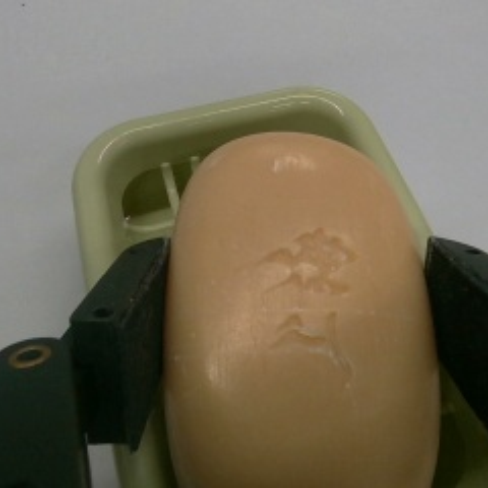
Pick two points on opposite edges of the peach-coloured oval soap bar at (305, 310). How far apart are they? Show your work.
Actual size ≈ 4.9 cm
Edge pixels: (167, 310), (428, 310)
Size in pixels = 428 − 167 = 261 px
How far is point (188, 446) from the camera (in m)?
0.073
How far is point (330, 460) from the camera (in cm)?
6.9
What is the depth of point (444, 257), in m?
0.086
